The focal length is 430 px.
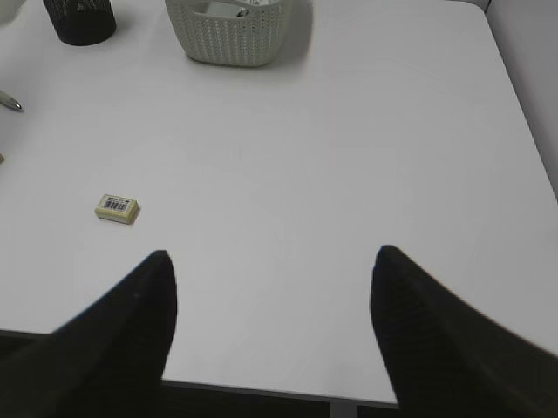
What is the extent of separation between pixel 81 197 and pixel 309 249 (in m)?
0.22

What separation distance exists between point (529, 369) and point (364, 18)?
607 millimetres

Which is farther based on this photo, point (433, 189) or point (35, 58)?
point (35, 58)

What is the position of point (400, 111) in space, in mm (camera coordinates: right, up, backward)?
(136, 92, -489)

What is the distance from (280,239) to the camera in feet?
1.25

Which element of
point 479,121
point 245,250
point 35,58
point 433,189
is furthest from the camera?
point 35,58

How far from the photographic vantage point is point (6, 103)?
478mm

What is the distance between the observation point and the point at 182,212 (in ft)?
1.31

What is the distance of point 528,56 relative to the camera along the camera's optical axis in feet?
1.76

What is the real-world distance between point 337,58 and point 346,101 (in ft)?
0.26

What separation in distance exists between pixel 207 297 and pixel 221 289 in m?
0.01

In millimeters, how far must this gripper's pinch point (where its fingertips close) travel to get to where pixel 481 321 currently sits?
55

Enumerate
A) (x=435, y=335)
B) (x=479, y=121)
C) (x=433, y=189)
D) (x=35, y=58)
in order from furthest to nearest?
(x=35, y=58), (x=479, y=121), (x=433, y=189), (x=435, y=335)

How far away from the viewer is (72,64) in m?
0.53

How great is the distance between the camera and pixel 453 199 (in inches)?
16.31

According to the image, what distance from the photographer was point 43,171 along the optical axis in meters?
0.43

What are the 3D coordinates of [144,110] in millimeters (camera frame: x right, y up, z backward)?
(-154, 93, -483)

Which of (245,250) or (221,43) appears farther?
(221,43)

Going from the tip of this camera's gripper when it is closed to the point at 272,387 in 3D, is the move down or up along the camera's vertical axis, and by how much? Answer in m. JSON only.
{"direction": "down", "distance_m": 0.114}

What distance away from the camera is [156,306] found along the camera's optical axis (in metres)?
0.10

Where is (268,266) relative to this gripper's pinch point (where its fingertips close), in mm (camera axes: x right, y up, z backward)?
(-10, -37, -245)

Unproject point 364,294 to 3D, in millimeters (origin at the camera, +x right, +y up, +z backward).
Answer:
(69, -84, -352)

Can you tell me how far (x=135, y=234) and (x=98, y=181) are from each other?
0.08m

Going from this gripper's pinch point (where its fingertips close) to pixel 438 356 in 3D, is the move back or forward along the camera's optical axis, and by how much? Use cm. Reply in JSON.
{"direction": "back", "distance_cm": 4.1}

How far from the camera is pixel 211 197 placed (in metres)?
0.41

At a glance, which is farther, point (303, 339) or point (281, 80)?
point (281, 80)

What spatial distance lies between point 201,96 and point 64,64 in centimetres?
18.3
